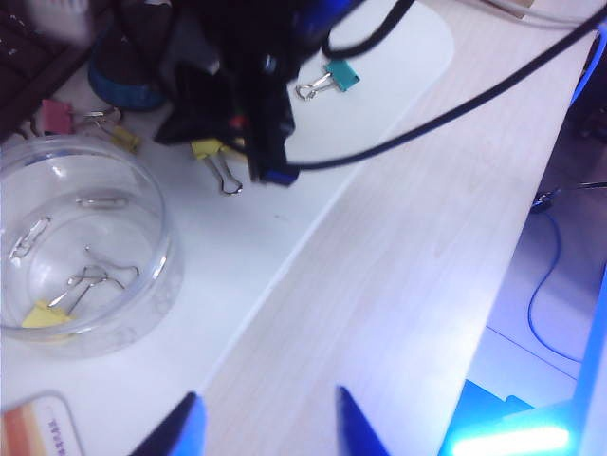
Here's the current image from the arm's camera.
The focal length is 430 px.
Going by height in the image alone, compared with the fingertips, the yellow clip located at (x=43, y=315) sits higher.
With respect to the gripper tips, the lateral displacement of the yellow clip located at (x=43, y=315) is 13.5 centimetres left.
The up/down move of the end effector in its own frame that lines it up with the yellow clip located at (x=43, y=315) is 7.3 centimetres down.
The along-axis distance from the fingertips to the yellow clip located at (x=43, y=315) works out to 11.3 centimetres.
